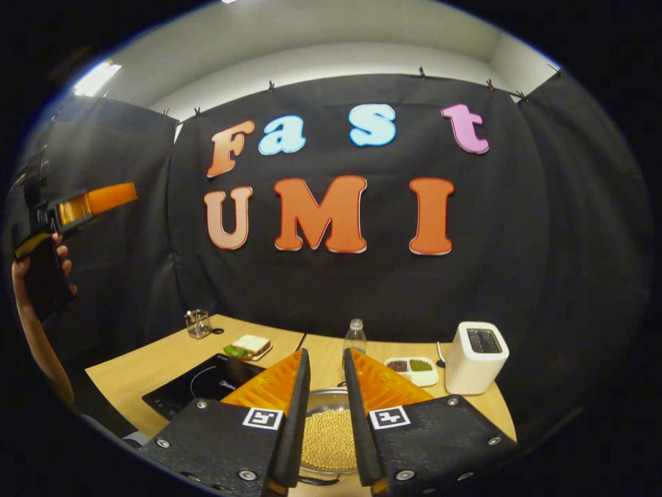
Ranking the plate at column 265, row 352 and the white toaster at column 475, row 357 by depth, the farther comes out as the plate.
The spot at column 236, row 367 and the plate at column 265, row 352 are 172 millimetres apart.
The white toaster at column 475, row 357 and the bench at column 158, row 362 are 911 millimetres apart.
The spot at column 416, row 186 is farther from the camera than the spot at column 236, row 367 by 179 millimetres.
